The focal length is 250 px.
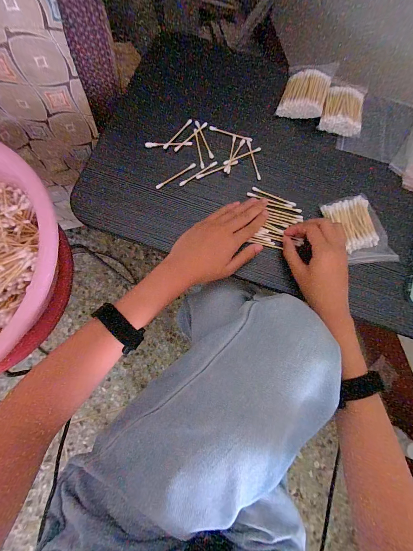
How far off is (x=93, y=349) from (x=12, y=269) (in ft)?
0.486

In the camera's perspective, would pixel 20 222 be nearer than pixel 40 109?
Yes

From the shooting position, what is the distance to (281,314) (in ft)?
0.878

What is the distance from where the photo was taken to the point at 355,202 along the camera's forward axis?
358mm

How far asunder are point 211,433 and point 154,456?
0.077 metres

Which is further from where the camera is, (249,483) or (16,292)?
(16,292)

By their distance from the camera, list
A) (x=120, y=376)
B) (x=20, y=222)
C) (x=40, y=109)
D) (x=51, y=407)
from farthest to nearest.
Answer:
(x=120, y=376) > (x=40, y=109) > (x=20, y=222) > (x=51, y=407)

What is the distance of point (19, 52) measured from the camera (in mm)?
316

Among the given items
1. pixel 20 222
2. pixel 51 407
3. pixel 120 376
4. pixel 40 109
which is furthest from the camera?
pixel 120 376

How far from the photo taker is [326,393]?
26.4 centimetres

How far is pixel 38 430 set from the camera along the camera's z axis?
0.236 metres

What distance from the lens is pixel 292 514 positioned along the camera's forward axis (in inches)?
12.87

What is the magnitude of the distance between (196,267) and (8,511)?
0.904ft

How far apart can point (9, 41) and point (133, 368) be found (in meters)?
0.742

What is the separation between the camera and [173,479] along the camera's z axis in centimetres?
25.8

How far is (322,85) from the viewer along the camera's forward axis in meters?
0.386

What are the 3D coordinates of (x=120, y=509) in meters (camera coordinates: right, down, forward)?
(-0.098, 0.264, 0.280)

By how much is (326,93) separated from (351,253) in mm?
254

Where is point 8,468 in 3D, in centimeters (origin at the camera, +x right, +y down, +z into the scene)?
(-17.0, 16.6, 21.2)

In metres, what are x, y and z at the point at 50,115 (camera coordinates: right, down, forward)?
(-0.249, -0.256, 0.396)

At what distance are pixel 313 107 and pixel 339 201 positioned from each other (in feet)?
0.503

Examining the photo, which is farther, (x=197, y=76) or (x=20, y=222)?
(x=197, y=76)

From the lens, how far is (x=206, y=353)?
11.67 inches
